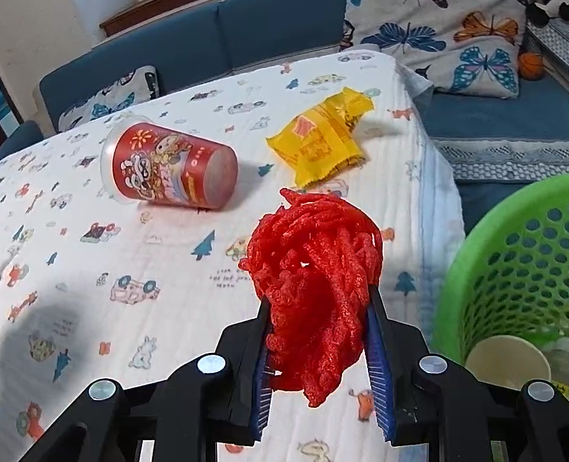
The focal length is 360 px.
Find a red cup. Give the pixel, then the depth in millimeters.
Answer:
[176,170], 292 millimeters

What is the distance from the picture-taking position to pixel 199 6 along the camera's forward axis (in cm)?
117.8

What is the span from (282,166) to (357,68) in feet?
0.711

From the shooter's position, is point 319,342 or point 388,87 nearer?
point 319,342

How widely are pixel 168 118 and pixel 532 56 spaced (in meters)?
1.034

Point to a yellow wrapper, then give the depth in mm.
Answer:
[319,141], 315 mm

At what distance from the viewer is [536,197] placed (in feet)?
0.695

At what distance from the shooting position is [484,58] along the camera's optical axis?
2.699 feet

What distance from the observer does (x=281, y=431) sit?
17.7 cm

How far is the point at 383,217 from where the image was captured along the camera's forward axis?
0.845ft

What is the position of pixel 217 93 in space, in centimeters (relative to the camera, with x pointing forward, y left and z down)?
(52.2, 10.6, -20.8)

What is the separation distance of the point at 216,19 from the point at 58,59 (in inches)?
38.92

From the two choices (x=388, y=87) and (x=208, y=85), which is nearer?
(x=388, y=87)

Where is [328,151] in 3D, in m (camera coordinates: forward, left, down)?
(0.309, -0.038, -0.069)

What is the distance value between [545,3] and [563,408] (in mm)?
1257

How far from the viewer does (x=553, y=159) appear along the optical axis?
1.993 ft

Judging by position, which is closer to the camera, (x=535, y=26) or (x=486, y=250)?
(x=486, y=250)

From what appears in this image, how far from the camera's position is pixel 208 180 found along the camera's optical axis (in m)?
0.291

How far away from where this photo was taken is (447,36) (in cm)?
87.2

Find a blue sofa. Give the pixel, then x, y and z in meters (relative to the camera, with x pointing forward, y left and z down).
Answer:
[293, 17], at (1.083, -0.016, -0.721)
